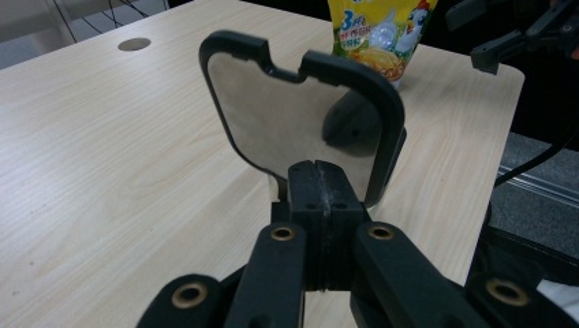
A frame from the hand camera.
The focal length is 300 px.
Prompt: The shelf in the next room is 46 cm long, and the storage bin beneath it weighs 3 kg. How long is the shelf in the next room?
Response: The shelf in the next room is 46 cm long.

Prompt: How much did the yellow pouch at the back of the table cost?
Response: I can't tell what the pouch cost from this photo.

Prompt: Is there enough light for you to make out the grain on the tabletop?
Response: Yes, the tabletop is lit well enough for its grain to be visible.

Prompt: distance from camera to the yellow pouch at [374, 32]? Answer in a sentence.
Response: From the viewpoint of this photo, the yellow pouch at [374, 32] is 12.3 inches away.

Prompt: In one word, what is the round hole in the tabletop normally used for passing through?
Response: Cables

